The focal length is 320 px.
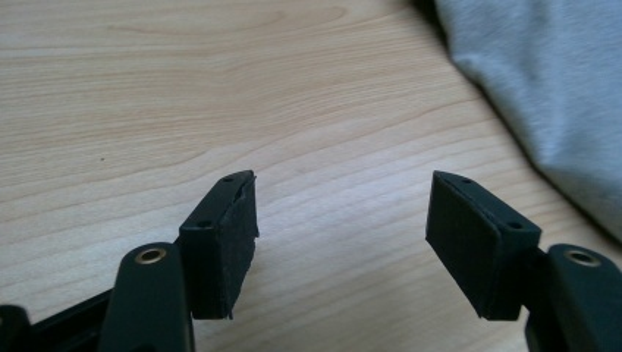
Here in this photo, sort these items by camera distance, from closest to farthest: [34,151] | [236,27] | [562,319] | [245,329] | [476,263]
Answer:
[562,319]
[476,263]
[245,329]
[34,151]
[236,27]

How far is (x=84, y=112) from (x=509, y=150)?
203 mm

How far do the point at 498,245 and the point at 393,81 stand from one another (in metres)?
0.129

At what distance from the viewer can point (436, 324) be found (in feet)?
0.363

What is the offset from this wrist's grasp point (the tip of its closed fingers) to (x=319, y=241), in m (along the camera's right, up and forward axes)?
(-0.007, -0.017, 0.009)

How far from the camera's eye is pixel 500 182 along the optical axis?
0.487 feet

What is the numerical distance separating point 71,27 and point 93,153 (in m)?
0.089

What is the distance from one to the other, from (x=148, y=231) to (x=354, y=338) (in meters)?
0.082

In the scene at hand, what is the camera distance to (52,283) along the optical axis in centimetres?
10.3

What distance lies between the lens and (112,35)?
0.170 meters

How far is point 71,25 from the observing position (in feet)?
0.557

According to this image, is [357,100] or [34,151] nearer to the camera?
[34,151]

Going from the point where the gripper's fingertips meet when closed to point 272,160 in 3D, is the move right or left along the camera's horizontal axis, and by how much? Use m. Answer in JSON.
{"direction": "left", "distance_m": 0.027}

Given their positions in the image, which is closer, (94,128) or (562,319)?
(562,319)

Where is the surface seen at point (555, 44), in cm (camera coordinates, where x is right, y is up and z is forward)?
(14.1, 7.6, 18.3)

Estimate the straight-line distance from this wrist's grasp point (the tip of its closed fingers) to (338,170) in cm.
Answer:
2.9

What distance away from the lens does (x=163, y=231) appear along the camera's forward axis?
0.383ft

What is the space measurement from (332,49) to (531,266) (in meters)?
0.155

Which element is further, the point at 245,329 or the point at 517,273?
the point at 245,329

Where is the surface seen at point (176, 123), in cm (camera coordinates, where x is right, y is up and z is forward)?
(-6.1, 2.4, 14.4)

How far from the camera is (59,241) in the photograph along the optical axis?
0.110 metres

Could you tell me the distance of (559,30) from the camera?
18.6 centimetres

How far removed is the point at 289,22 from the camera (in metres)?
0.196

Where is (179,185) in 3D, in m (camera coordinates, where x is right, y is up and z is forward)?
(-0.053, -0.004, 0.127)

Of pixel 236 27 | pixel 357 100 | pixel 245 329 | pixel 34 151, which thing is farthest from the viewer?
pixel 236 27

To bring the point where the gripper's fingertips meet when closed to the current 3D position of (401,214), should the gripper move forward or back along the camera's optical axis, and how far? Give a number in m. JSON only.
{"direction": "forward", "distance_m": 0.019}

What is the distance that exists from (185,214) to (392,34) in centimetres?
16.6
